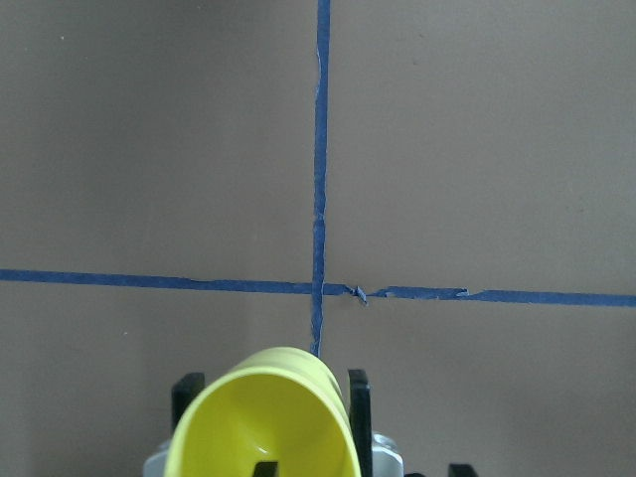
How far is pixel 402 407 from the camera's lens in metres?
0.396

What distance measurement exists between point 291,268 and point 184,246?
0.093 meters

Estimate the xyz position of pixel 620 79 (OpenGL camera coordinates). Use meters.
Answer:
(0.239, 0.125, -0.362)

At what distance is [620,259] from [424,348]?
0.575 feet

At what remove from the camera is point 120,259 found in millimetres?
394

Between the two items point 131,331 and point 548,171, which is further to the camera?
point 131,331

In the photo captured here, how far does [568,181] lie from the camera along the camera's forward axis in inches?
14.64

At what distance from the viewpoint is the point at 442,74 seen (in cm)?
36.8

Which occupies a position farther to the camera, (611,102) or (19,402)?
(19,402)

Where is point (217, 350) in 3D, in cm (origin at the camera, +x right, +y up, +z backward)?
(-8.8, -9.8, -39.8)

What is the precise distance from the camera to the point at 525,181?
1.224 ft

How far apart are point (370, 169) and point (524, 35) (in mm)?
160

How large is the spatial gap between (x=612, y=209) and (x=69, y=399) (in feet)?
1.613

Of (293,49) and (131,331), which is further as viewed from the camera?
(131,331)

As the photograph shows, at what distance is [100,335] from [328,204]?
9.02 inches

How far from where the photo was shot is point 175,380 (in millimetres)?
402

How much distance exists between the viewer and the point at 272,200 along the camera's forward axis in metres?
0.383

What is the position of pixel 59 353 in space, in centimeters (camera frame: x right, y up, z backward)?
(-22.9, -10.3, -40.4)

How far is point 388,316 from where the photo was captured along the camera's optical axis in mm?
389

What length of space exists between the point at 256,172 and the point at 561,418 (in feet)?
1.090

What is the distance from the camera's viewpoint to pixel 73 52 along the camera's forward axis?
0.379 metres
